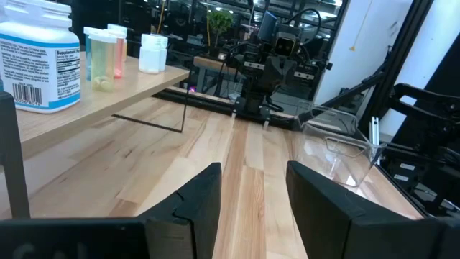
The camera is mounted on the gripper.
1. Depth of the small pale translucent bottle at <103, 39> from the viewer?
Its depth is about 276 millimetres.
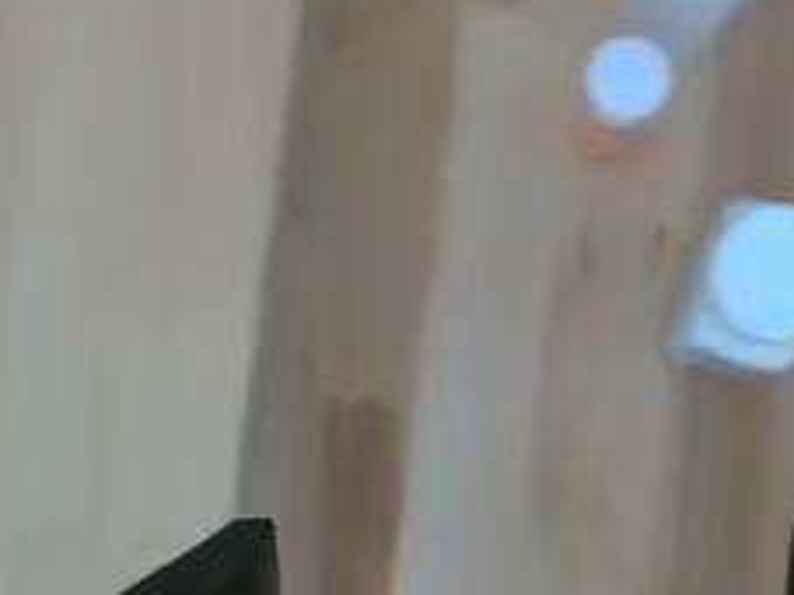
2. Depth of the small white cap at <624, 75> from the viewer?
Its depth is about 351 millimetres.
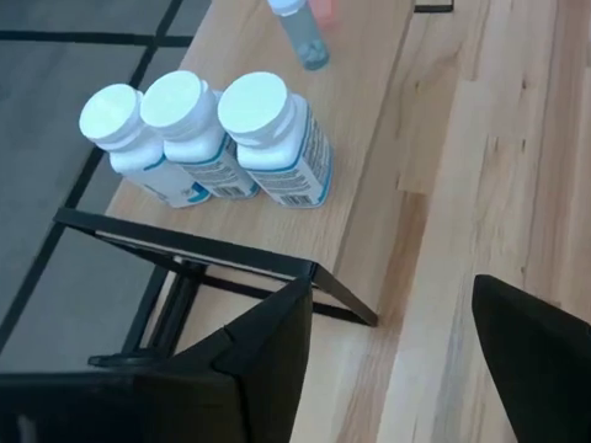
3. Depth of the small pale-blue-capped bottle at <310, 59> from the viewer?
Its depth is about 307 millimetres.
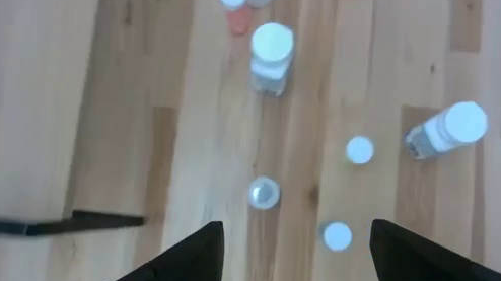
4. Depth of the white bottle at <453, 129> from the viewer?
Its depth is about 302 millimetres.
